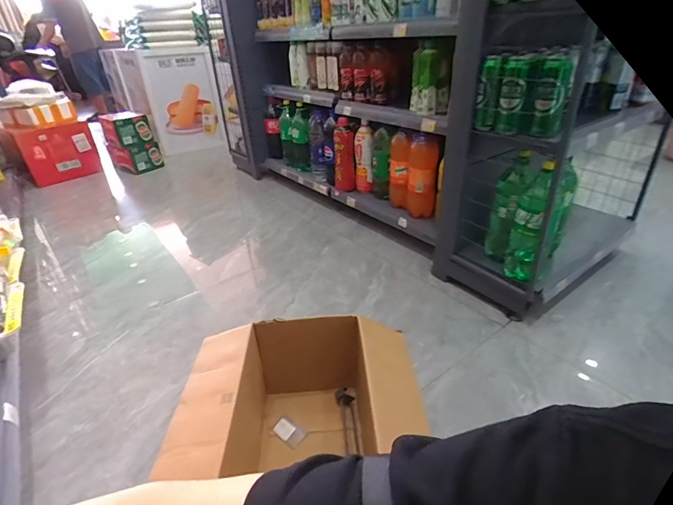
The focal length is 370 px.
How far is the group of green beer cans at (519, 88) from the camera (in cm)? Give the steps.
Endpoints: (477, 91), (571, 91)
Real size ≈ 23.2 cm
Apparent size = 571 - 477 = 94 px
Distance from the camera = focal length · real size / apparent size = 370 · 23.2 / 94 = 91.3 cm
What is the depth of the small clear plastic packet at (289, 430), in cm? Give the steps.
Endpoints: (276, 422), (301, 441)
Real size ≈ 6.8 cm
Apparent size = √((301 - 276)² + (441 - 422)²) = 31 px
Distance from the camera = focal length · real size / apparent size = 370 · 6.8 / 31 = 81.2 cm
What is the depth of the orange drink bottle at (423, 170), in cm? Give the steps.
Endpoints: (426, 133), (417, 218)
Real size ≈ 32.3 cm
Apparent size = √((426 - 417)² + (218 - 133)²) = 85 px
Distance from the camera = focal length · real size / apparent size = 370 · 32.3 / 85 = 140.6 cm
